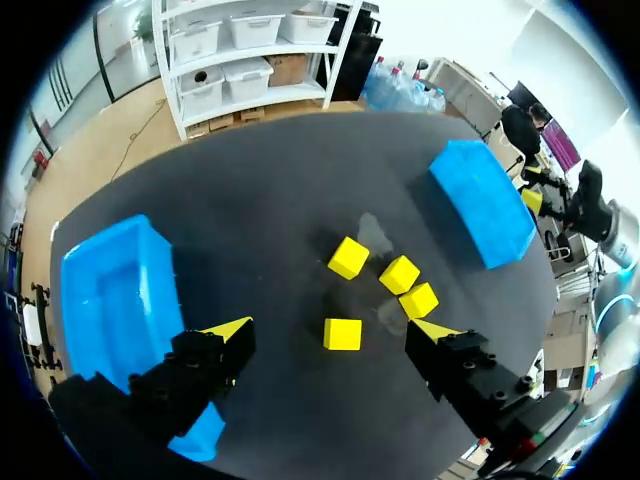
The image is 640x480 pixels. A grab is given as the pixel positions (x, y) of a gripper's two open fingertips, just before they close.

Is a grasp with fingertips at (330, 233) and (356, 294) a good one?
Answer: Yes

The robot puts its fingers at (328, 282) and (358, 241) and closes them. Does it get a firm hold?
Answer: Yes

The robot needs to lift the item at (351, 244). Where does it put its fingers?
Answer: [[325, 248], [364, 274]]

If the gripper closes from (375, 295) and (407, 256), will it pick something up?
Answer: Yes

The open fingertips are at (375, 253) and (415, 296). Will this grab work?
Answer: No

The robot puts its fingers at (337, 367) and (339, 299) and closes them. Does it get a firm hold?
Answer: Yes

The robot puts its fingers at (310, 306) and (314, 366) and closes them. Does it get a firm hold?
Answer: No

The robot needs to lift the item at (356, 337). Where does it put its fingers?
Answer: [[314, 332], [362, 334]]

